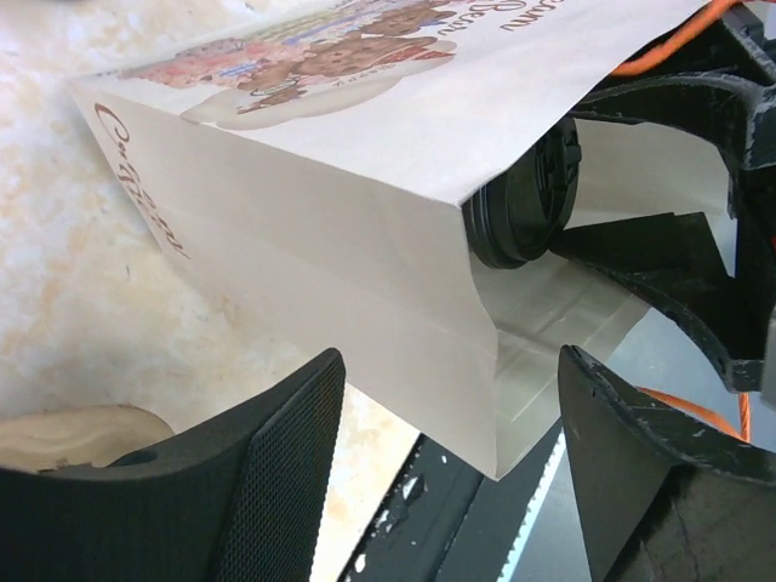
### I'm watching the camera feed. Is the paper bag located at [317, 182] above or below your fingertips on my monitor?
above

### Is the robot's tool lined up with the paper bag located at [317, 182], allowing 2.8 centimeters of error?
no

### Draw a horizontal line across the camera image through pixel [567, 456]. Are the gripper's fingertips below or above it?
above

